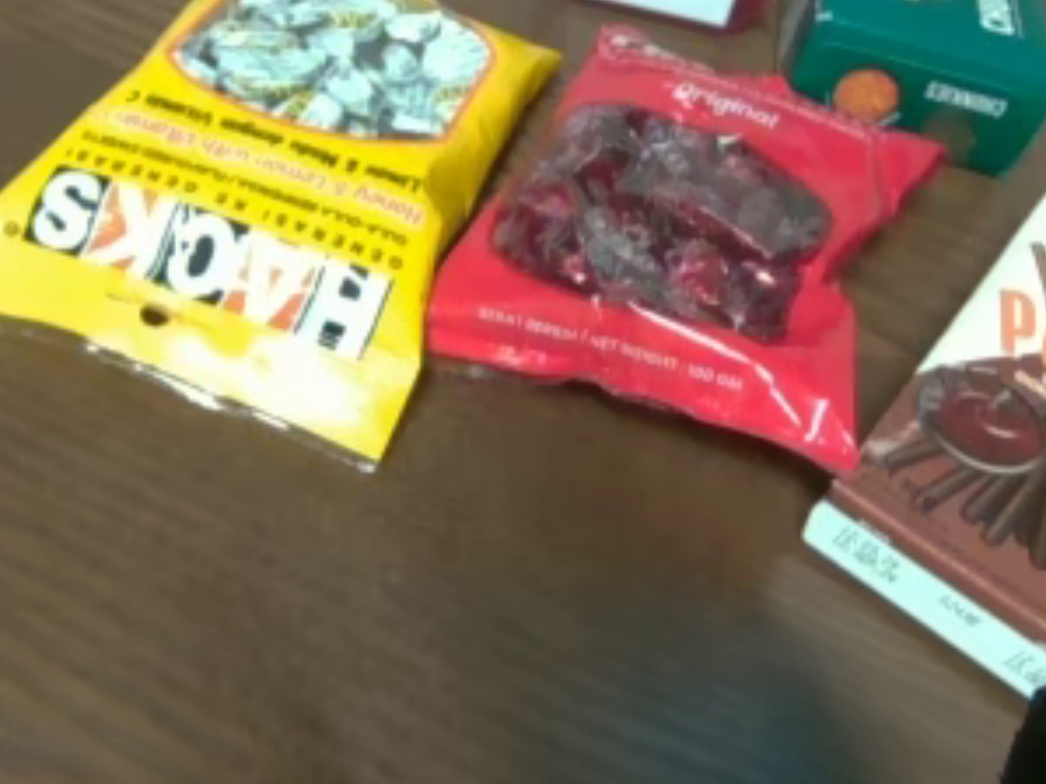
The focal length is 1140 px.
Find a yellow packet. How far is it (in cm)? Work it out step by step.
Position in the image: (232, 218)
Edges: (90, 109), (435, 262)
Span in pixels = √((435 - 90)² + (262 - 109)²) = 377 px
Real span ≈ 9.8 cm
Depth = focal length · real span / span in pixels = 1140 · 9.8 / 377 = 29.6 cm
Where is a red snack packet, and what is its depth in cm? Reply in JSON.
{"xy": [634, 278], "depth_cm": 27.4}
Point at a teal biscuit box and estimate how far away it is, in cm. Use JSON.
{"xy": [914, 22], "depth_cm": 34.9}
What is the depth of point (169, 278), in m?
0.266
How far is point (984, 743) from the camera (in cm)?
23.9
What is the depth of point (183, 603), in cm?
23.1
